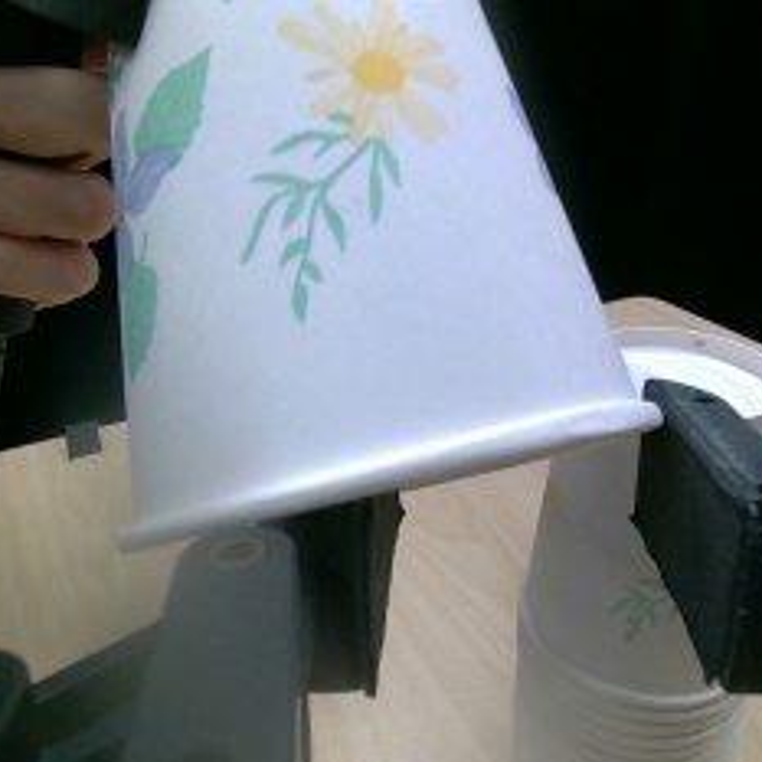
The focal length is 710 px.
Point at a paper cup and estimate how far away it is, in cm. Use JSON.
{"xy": [354, 259], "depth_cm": 9.4}
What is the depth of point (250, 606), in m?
0.061
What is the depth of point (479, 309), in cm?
9.5
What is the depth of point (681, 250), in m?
1.280
